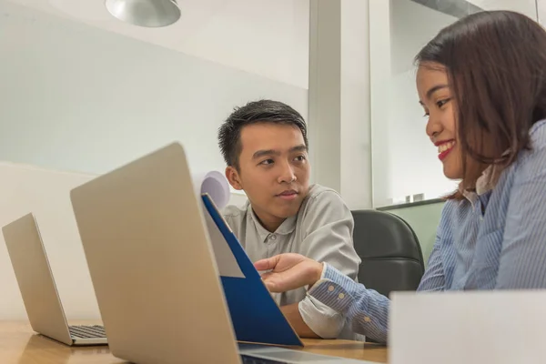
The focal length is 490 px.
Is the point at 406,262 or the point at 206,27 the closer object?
the point at 406,262

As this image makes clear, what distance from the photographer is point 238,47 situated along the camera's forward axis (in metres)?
2.15

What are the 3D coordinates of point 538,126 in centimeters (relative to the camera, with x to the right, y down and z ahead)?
(38, -8, 70)

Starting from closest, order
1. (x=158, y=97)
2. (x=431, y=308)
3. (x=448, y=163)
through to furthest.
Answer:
(x=431, y=308) < (x=448, y=163) < (x=158, y=97)

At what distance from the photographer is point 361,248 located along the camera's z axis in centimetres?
138

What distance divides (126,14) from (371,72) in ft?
3.33

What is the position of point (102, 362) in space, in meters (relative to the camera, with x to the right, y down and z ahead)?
(-0.20, 0.21, 0.58)

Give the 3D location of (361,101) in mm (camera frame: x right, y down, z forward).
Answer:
(373, -338, 2045)

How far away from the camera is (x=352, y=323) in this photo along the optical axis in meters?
0.87

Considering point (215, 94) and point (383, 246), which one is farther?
point (215, 94)

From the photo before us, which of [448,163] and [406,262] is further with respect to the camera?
[406,262]

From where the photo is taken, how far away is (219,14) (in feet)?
7.01

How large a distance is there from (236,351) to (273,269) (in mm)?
412

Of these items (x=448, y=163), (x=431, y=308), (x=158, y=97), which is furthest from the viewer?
(x=158, y=97)

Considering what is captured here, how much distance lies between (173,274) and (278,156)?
88 centimetres

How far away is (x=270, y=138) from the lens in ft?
4.22

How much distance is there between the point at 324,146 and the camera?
2.02 metres

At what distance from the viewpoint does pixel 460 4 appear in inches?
76.1

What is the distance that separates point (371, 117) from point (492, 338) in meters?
1.87

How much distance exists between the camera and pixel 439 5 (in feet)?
6.63

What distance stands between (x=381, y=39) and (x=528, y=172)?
63.7 inches

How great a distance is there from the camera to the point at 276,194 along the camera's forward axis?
1261 mm

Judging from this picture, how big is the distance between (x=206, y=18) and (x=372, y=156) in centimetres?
92
